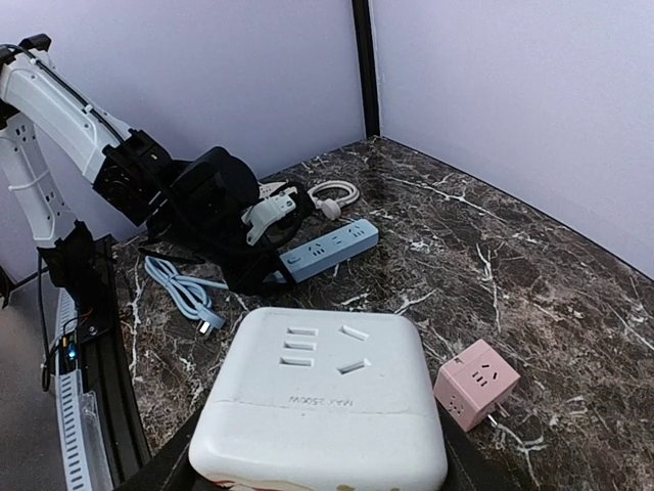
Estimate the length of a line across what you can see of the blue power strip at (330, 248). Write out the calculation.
Physical span ≈ 4.7 cm
Edges: (324, 235), (337, 263)
Span in pixels = sqrt((337 - 324)^2 + (263 - 235)^2) = 31 px
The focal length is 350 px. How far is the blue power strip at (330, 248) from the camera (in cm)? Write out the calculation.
Depth = focal length * physical span / span in pixels = 350 * 4.7 / 31 = 53.1 cm
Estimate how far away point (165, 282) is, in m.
0.515
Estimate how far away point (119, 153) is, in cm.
31.0
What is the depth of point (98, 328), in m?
0.462
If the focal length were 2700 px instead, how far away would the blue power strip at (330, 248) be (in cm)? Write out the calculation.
Depth = focal length * physical span / span in pixels = 2700 * 4.7 / 31 = 409.4 cm
